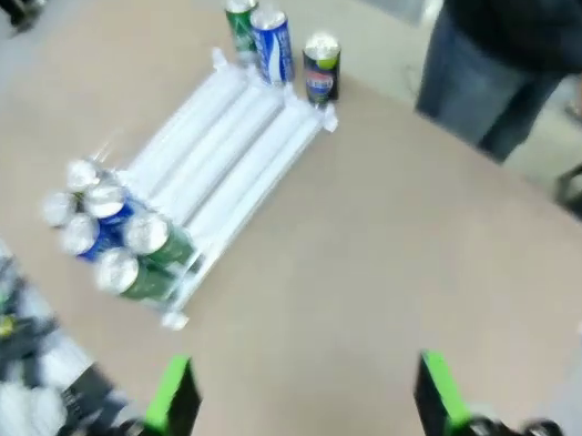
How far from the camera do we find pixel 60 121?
675mm

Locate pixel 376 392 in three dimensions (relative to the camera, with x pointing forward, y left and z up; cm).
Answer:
(46.7, -10.5, -21.8)

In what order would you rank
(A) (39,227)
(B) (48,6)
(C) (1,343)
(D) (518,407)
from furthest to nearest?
(B) (48,6)
(C) (1,343)
(A) (39,227)
(D) (518,407)

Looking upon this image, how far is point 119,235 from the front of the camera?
0.461 meters

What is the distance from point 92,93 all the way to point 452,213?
66.4cm

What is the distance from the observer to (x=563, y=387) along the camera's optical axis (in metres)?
1.152

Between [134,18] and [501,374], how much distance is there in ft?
3.013

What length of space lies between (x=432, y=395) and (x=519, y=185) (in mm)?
525

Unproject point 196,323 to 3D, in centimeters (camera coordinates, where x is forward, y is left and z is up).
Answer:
(52.4, 12.9, -14.1)

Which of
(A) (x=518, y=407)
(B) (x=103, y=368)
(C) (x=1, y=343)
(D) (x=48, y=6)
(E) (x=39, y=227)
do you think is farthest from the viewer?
(D) (x=48, y=6)

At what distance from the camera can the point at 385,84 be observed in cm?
165.6

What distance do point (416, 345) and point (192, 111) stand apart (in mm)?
486

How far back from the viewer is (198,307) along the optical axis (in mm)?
530

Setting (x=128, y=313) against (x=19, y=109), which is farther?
(x=19, y=109)

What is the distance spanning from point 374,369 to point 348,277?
124 millimetres

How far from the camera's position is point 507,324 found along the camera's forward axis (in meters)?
0.471

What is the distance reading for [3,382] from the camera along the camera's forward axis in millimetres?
675

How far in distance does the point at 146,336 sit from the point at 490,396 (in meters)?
0.473

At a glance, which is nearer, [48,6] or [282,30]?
[282,30]

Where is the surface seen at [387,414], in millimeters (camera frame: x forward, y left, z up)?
(455, -119, -246)

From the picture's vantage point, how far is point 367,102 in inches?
23.64

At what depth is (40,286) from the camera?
0.574 meters

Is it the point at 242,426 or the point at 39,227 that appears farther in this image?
the point at 39,227
